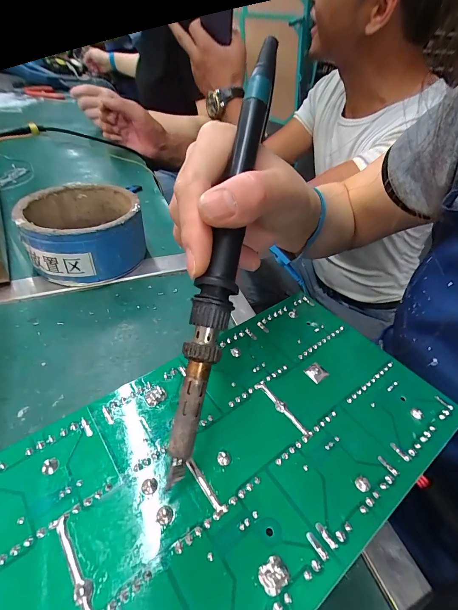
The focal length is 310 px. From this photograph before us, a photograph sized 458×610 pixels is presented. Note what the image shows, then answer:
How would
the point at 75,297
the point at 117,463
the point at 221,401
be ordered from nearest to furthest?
the point at 117,463 < the point at 221,401 < the point at 75,297

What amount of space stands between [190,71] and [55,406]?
704 mm

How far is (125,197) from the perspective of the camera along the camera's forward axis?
1.177ft

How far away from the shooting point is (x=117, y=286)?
334mm

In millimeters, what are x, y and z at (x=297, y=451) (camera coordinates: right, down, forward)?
(37, 79, 167)

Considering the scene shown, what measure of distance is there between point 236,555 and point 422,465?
10.6 centimetres

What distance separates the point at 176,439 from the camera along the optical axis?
142 millimetres

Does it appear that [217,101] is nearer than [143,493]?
No

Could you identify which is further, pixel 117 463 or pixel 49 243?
pixel 49 243

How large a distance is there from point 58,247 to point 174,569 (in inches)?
10.46

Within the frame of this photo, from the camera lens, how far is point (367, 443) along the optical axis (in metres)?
0.173

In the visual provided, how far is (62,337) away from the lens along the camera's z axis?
0.281 m

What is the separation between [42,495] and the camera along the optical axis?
0.146m

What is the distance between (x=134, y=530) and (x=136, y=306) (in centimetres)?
21.0

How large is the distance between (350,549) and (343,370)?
0.098 metres

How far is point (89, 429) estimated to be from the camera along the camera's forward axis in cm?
17.0

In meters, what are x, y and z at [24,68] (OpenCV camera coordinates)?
(-0.605, -0.701, 0.920)

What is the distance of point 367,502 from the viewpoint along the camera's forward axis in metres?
0.151

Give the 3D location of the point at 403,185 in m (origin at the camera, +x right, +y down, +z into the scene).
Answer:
(0.160, -0.110, 0.285)

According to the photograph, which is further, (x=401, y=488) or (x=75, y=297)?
(x=75, y=297)

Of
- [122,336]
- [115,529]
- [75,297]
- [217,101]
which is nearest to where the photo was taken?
[115,529]

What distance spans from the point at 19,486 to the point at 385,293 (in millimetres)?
860

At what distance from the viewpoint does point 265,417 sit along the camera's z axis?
7.16 inches
